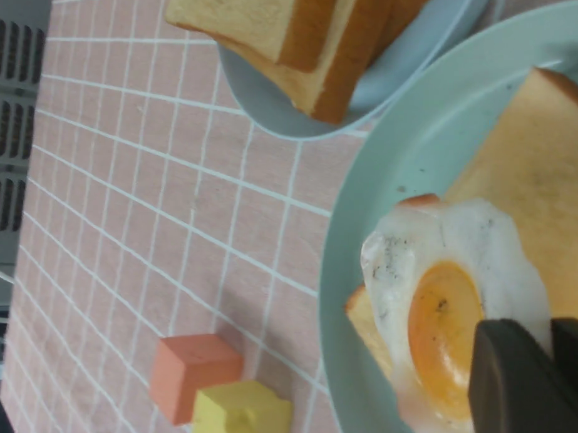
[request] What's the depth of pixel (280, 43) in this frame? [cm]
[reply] It's roughly 22.0 cm from the lens.
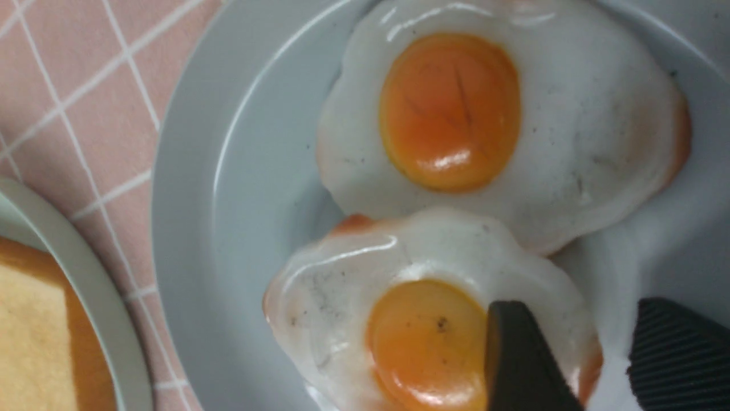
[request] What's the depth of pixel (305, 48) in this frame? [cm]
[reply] It's roughly 14.4 cm from the lens.
